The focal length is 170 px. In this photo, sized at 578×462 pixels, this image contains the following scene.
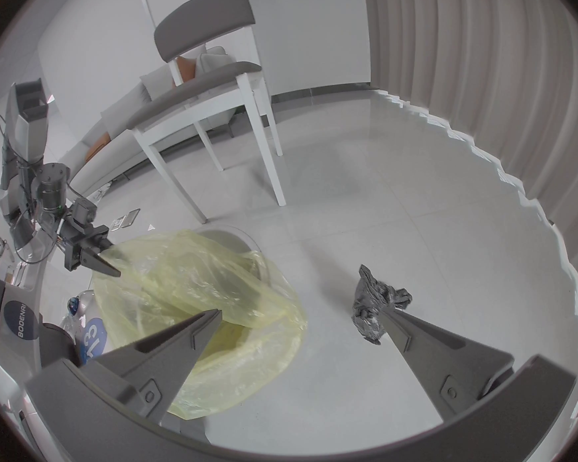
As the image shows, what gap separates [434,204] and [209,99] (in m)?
0.73

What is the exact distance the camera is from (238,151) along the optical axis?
0.98 meters

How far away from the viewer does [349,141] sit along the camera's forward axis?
79.3cm

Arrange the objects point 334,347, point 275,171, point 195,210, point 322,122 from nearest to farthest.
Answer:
point 334,347 → point 275,171 → point 195,210 → point 322,122

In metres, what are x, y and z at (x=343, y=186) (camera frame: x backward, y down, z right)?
(-0.601, -0.163, 0.201)

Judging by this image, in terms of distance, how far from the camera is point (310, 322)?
0.37 metres

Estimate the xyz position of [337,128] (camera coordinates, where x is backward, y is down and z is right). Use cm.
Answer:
(-92.2, -62.9, 29.0)

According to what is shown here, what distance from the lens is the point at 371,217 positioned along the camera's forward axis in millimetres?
498

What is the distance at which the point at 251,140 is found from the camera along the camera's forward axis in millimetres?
1043

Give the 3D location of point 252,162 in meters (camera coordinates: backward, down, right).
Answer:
(-0.853, -0.357, -0.196)

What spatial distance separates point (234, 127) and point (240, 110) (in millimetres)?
450

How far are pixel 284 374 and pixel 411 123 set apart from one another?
1.41m

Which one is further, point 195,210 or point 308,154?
point 308,154

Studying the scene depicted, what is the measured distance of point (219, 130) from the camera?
1398 millimetres

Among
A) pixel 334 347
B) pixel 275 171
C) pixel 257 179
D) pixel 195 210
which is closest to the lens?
pixel 334 347

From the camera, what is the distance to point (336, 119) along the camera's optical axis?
1.01 m

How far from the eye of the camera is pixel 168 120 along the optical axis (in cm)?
33.9

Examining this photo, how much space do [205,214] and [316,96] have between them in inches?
66.05

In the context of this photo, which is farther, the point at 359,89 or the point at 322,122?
the point at 359,89

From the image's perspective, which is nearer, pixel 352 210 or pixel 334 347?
pixel 334 347

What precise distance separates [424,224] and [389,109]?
3.786ft

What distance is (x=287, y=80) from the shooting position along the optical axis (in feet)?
4.55

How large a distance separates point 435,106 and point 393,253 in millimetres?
1208
